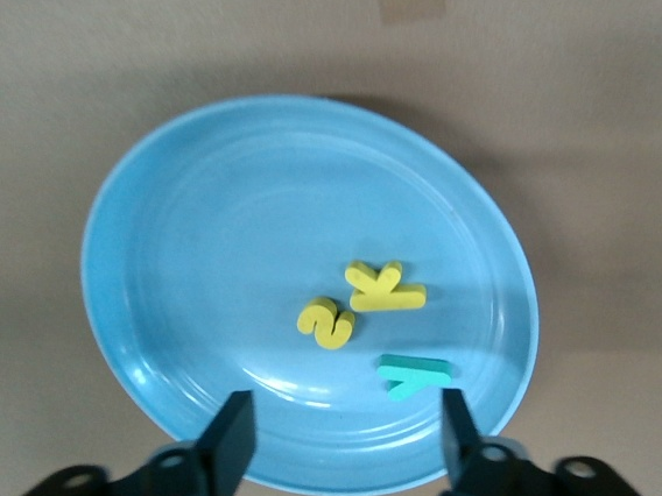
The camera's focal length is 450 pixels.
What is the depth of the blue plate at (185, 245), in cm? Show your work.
Physical size ≈ 19.2 cm
Edges: (105, 180), (516, 408)
Size in pixels = √((516 − 105)² + (408 − 180)²) = 470 px
Distance = focal length × physical size / size in pixels = 450 × 19.2 / 470 = 18.4 cm
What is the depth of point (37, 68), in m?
0.189
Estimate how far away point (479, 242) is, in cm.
17.9
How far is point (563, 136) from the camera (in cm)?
17.1
